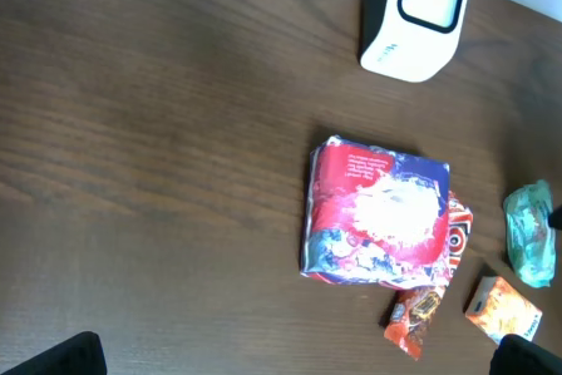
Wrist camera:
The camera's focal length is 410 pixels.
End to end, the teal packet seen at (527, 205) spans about 11.4 cm.
